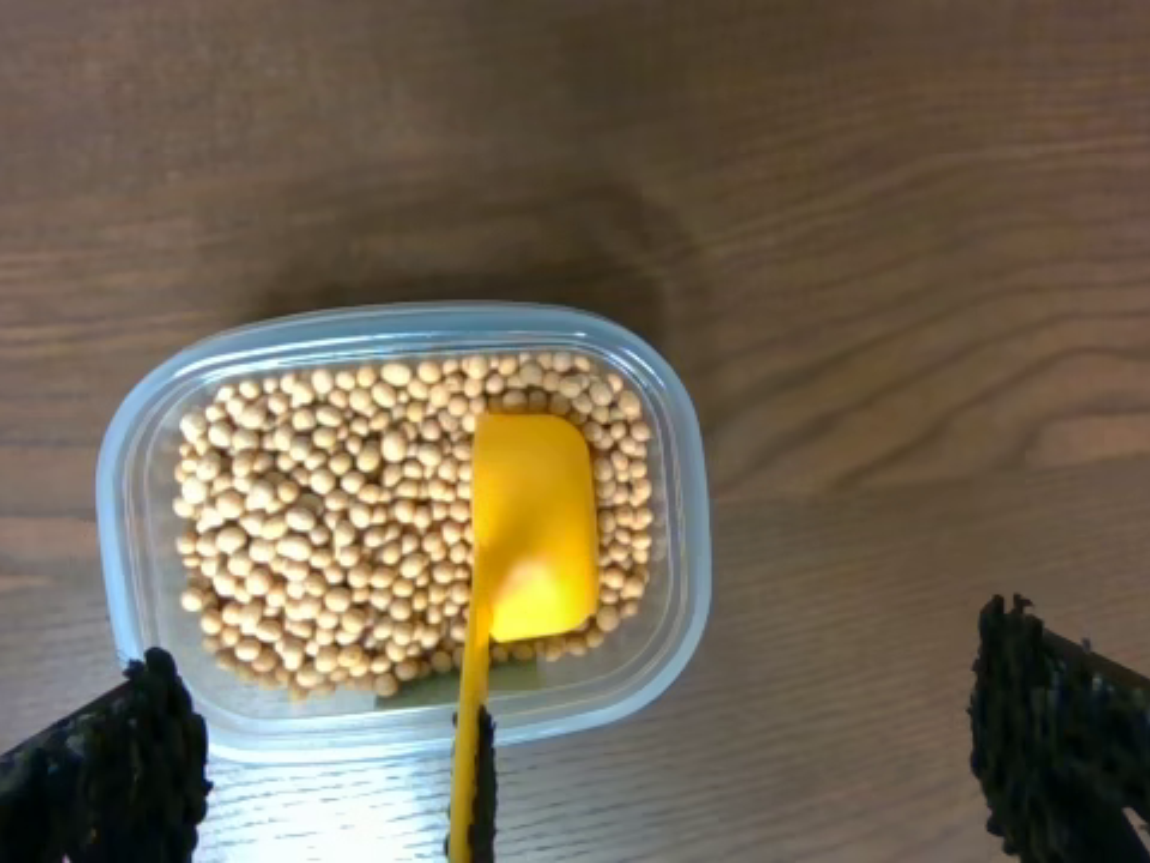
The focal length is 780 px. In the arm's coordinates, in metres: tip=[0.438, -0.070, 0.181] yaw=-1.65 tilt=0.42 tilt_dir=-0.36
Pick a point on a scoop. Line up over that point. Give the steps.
Scoop: at (530, 487)
Spot straight below the gripper: (506, 549)
Offset right in the picture ~ 0.006 m
Offset up in the picture ~ 0.016 m
Picture right, in the arm's axes = (cos(yaw), sin(yaw)) = (cos(-1.65), sin(-1.65)) = (-0.079, -0.997)
Picture up, in the arm's axes = (-sin(yaw), cos(yaw)) = (0.997, -0.079)
Move = offset right * picture right + offset up * picture up = 0.006 * (-0.079, -0.997) + 0.016 * (0.997, -0.079) = (0.015, -0.007) m
Target = tip + move = (0.438, -0.070) + (0.015, -0.007) = (0.453, -0.077) m
Distance to move = sqrt(0.015**2 + (-0.007)**2) = 0.017 m
Lined up already (within 0.02 m)? 0.017 < 0.02, so yes
